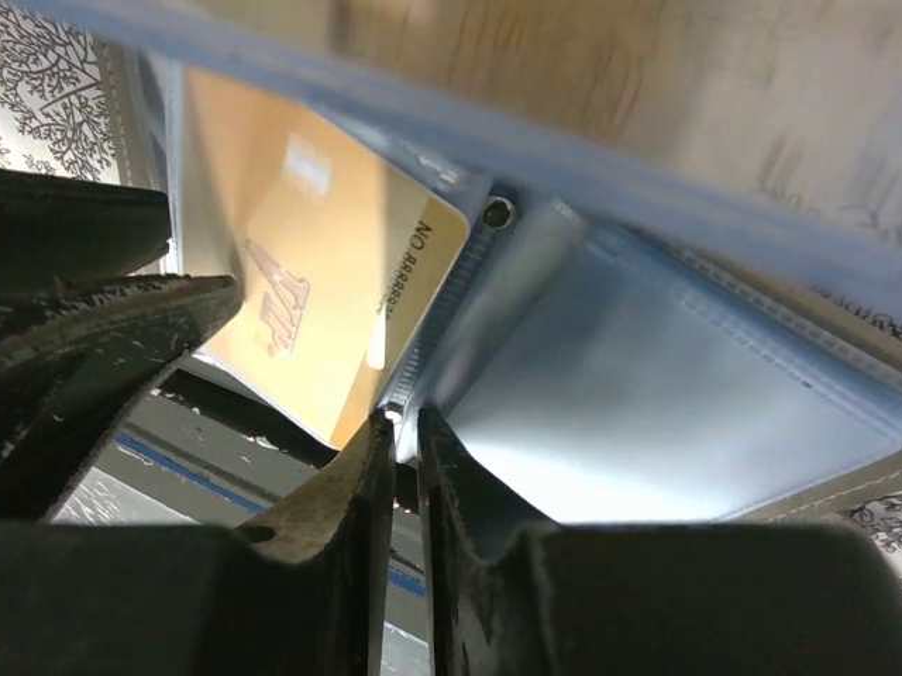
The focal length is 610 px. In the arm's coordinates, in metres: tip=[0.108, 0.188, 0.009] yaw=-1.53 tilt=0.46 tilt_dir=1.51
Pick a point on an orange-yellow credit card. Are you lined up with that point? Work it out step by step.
Orange-yellow credit card: pixel (309, 218)
Going straight down, the gripper lands at: (405, 419)
Error right in the image ≈ -0.016 m
Error up in the image ≈ 0.057 m
Image right, in the arm's axes = (cos(yaw), sin(yaw)) = (cos(-1.53), sin(-1.53)) = (0.041, -0.999)
Image up, in the arm's axes = (-sin(yaw), cos(yaw)) = (0.999, 0.041)
Move = error right × image right + error up × image up = -0.016 × (0.041, -0.999) + 0.057 × (0.999, 0.041) = (0.056, 0.018) m
New position = tip + move = (0.108, 0.188) + (0.056, 0.018) = (0.164, 0.206) m
Length of the move = √(0.056² + 0.018²) = 0.059 m
Lined up (within 0.02 m)? 0.059 ≥ 0.02, so no
